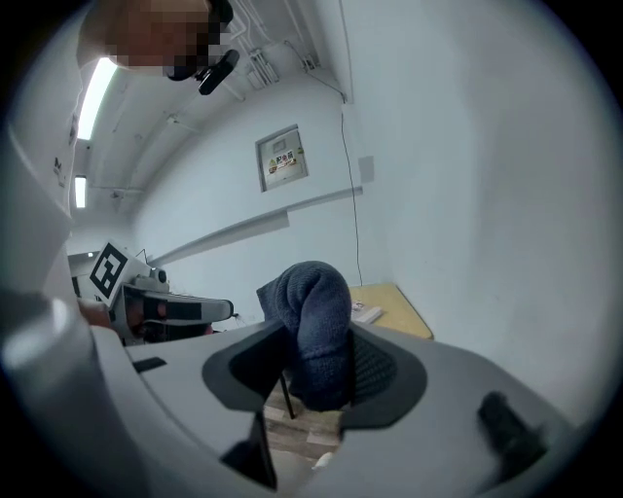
How far does the spot at pixel 207,188 lie from the point of view of this shot? Use metres. A rough figure will do. 1.5 m
How far does the spot at pixel 391,266 lie from the point of view of this shot? Use metres. A rough figure will do. 1.1 m
How far does the spot at pixel 289,260 lie from the point of view of this shot? Use metres. A rough figure will do. 1.4 m
How far does the spot at pixel 207,295 lie from the point of view of this shot? Use metres. A rough figure will do. 1.8 m
How far does the spot at pixel 326,307 lie from the point of view of this shot? Use metres. A rough figure will do. 0.1 m
